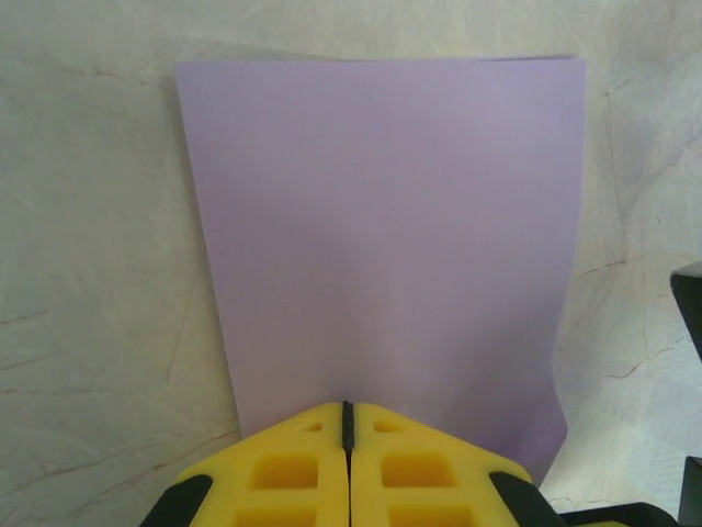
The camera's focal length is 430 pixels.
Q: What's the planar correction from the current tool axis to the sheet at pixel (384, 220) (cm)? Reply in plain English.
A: It's 0.7 centimetres right and 4.2 centimetres up.
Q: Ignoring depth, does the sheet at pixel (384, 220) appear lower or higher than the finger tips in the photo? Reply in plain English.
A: The sheet at pixel (384, 220) is higher in the photo.
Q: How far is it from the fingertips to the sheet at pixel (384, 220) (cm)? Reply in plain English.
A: approx 4.5 centimetres
